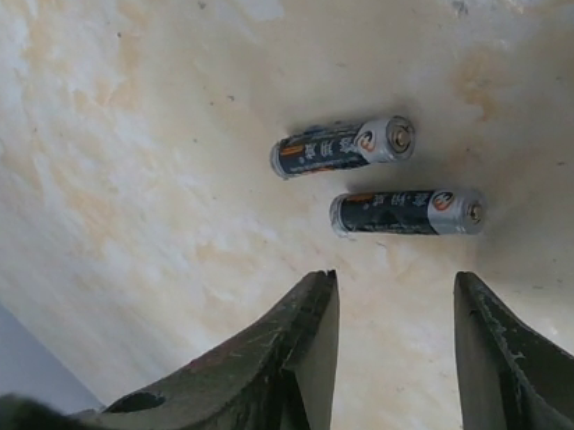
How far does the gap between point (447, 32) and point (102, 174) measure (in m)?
0.18

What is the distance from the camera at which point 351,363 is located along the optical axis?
0.746ft

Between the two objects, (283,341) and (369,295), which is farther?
(369,295)

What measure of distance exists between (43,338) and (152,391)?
0.56 m

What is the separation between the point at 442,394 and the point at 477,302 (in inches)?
3.95

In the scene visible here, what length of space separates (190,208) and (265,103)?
7.9cm

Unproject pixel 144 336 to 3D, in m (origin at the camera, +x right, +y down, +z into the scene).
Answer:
(-0.082, 0.072, 0.384)

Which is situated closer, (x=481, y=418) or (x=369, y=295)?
(x=481, y=418)

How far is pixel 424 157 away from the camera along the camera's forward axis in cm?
13.3

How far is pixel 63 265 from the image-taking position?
386mm

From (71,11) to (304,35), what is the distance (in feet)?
0.30

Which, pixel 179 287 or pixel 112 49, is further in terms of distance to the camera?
pixel 179 287

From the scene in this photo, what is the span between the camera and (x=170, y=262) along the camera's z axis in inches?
10.85

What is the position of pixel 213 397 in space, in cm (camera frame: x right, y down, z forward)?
(-0.9, 2.2, 7.7)

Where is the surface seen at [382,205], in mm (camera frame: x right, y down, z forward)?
(23, -2, 143)

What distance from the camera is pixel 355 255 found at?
0.18m

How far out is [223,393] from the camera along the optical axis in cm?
7.9

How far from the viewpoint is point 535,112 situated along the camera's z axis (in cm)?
10.6

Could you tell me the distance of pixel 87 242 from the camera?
0.33m

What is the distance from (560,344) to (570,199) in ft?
0.16

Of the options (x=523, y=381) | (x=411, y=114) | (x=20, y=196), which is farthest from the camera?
(x=20, y=196)

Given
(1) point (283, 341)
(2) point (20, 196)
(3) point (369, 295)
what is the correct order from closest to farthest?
(1) point (283, 341), (3) point (369, 295), (2) point (20, 196)

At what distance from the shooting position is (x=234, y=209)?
207 mm
